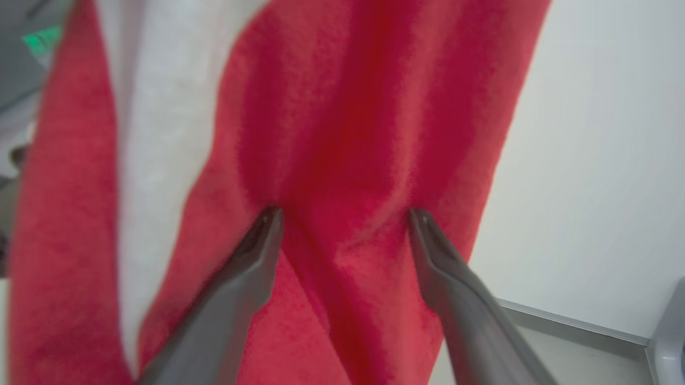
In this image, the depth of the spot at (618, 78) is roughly seventeen inches.
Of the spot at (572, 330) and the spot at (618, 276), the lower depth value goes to the spot at (618, 276).
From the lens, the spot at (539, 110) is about twenty inches away.
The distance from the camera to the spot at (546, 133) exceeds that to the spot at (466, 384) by eighteen inches.
